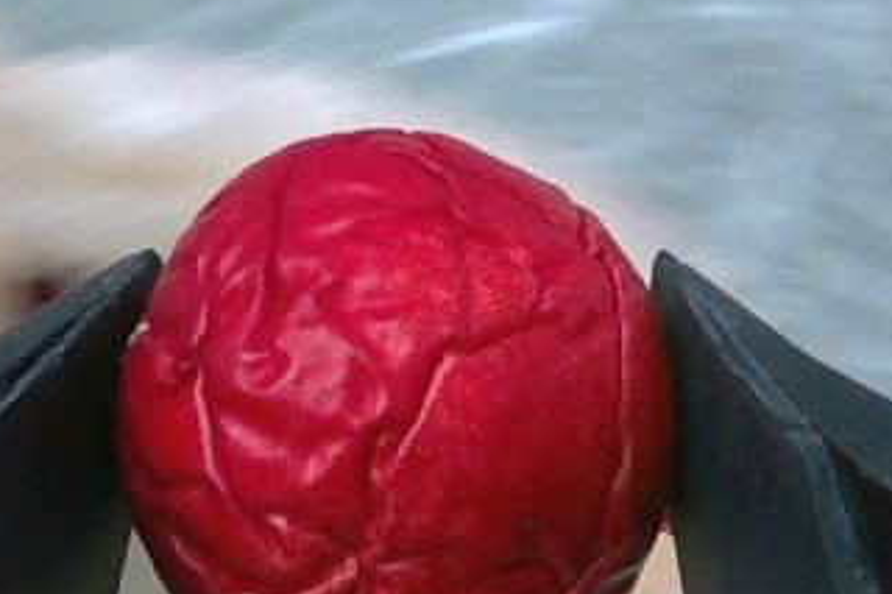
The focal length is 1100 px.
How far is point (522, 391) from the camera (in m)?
0.10
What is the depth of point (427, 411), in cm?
10.1
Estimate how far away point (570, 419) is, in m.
0.11
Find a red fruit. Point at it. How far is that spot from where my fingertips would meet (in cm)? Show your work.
Where the fingertips would meet: at (403, 288), depth ~ 14.9 cm
Red fruit: at (400, 405), depth ~ 10.0 cm
Forward = object depth - fingertip depth = 10.0 - 14.9 = -4.9 cm
Right of the fingertips ~ 0.1 cm
Down from the fingertips ~ 0.5 cm
Distance = sqrt(forward**2 + right**2 + down**2) = sqrt((-4.9)**2 + 0.1**2 + 0.5**2) = 4.9 cm
